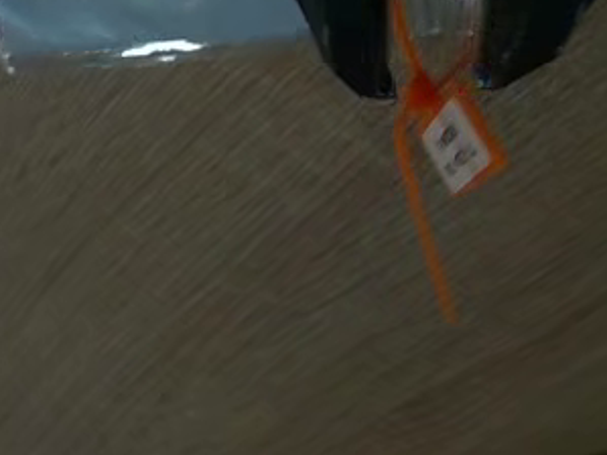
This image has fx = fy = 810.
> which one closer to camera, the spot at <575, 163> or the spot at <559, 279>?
The spot at <575, 163>
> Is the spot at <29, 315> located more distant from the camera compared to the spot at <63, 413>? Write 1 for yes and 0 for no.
0
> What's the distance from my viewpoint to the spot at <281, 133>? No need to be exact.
About 8 in
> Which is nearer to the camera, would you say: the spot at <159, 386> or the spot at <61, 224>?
The spot at <61, 224>
